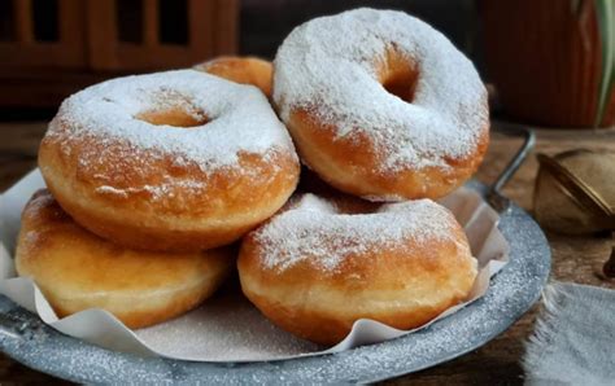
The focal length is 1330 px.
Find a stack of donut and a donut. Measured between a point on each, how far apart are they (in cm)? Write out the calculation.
Stack of donut: at (243, 180), depth ≈ 45.8 cm
Donut: at (169, 161), depth ≈ 45.2 cm
Difference in the image plane ≈ 2.6 cm
Depth difference = 45.8 - 45.2 = 0.6 cm
Distance = sqrt(difference in the image plane^2 + depth difference^2) = sqrt(2.6^2 + 0.6^2) = 2.7 cm
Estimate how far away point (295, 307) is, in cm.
44.3
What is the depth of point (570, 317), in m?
0.47
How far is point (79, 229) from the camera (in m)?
0.47
